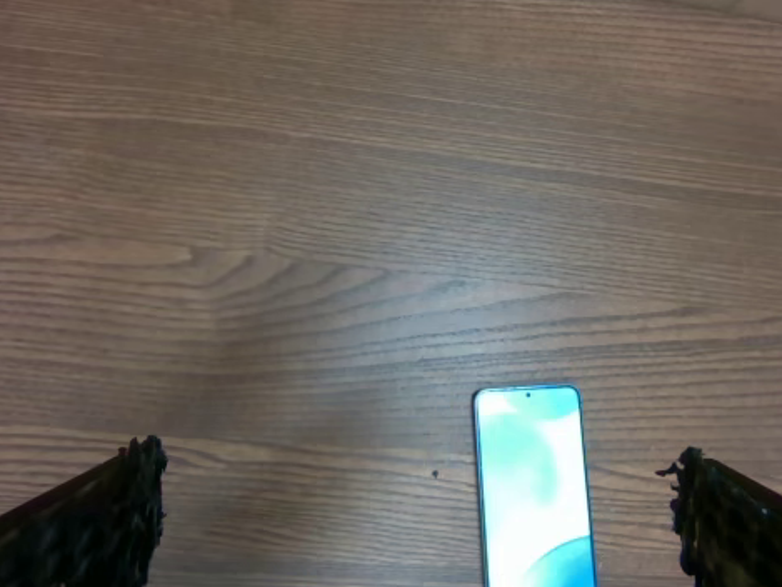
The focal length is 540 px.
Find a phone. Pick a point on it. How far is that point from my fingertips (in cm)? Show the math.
Where the fingertips would meet: at (419, 481), depth ≈ 9.5 cm
Phone: at (529, 416), depth ≈ 37.0 cm
Forward = object depth - fingertip depth = 37.0 - 9.5 = 27.5 cm
Right of the fingertips ≈ 7.2 cm
Down from the fingertips ≈ 5.2 cm
Distance = sqrt(forward^2 + right^2 + down^2) = sqrt(27.5^2 + 7.2^2 + 5.2^2) = 28.9 cm
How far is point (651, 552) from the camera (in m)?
0.376
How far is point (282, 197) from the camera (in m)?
0.376
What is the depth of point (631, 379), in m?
0.393
